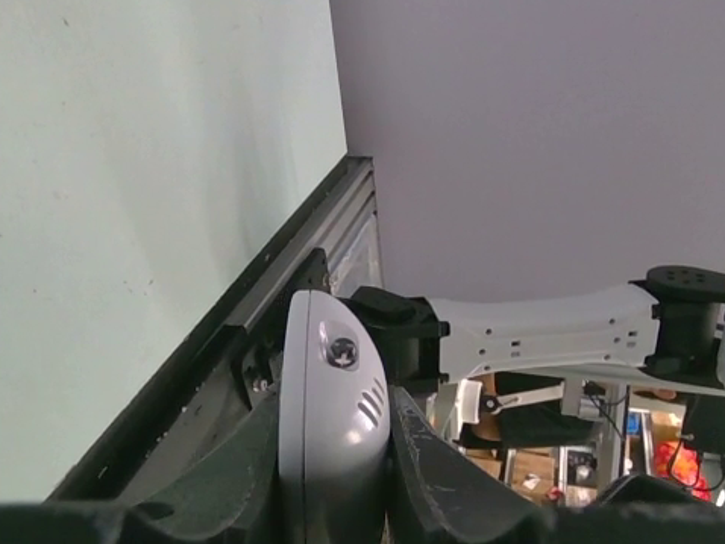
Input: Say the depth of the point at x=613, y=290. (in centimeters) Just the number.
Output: 54
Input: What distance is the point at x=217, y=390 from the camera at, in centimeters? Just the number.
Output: 45
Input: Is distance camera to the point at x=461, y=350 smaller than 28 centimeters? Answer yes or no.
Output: no
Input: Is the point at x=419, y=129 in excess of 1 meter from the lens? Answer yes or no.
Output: no
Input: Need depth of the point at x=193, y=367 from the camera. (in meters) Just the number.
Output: 0.43
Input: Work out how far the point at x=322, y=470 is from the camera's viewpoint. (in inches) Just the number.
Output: 4
